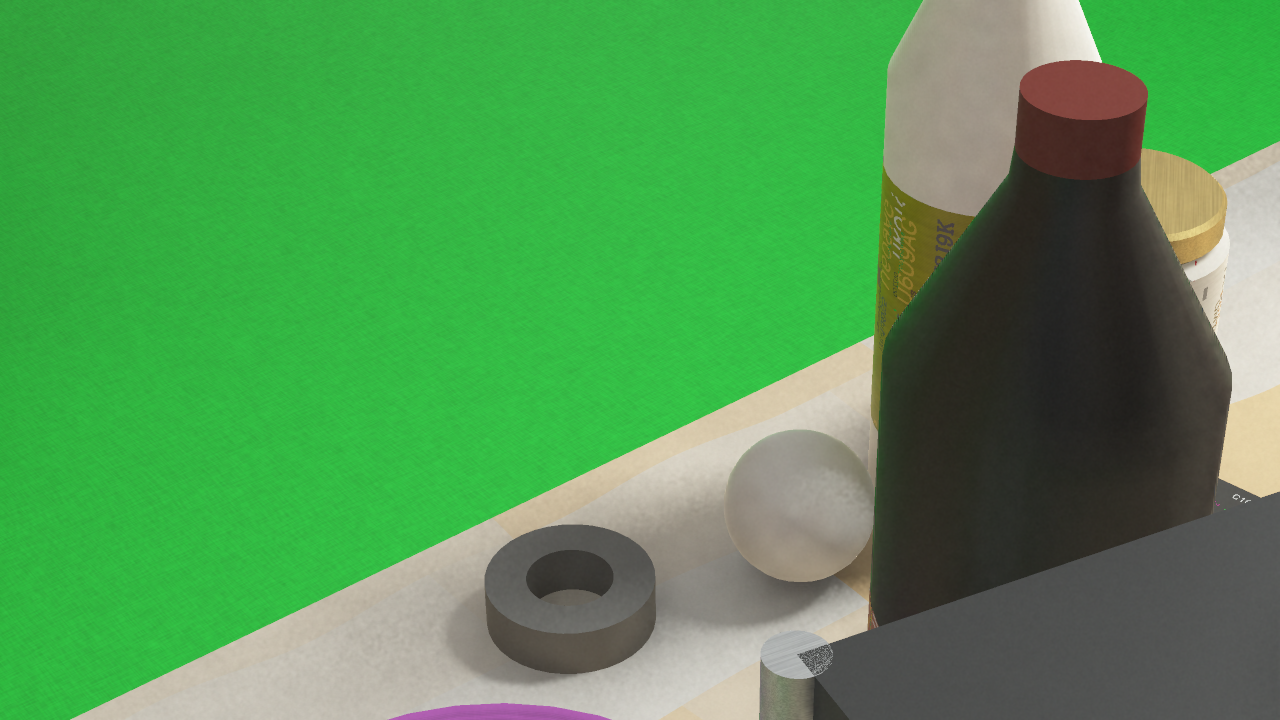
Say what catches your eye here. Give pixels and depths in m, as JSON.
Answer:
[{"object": "ball", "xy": [799, 505], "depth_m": 0.871}]

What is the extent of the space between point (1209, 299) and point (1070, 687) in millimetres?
441

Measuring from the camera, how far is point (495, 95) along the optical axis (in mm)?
3003

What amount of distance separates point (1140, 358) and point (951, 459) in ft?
0.17

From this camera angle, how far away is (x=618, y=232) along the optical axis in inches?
107.48

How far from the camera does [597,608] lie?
866 millimetres

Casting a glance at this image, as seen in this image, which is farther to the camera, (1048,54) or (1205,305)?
(1205,305)

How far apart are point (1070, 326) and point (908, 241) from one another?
283 millimetres

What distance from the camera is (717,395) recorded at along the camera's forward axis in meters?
2.46

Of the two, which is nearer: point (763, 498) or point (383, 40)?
point (763, 498)

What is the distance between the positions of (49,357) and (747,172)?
83.3 centimetres

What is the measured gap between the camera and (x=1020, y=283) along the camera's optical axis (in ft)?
1.89

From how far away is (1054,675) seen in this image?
1.680ft

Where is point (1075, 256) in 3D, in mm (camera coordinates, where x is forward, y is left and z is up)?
(573, -103, 25)

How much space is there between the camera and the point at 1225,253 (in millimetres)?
922

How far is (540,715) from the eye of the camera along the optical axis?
815 millimetres

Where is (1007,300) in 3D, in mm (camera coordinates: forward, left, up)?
(579, -88, 14)

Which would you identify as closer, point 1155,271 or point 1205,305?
point 1155,271
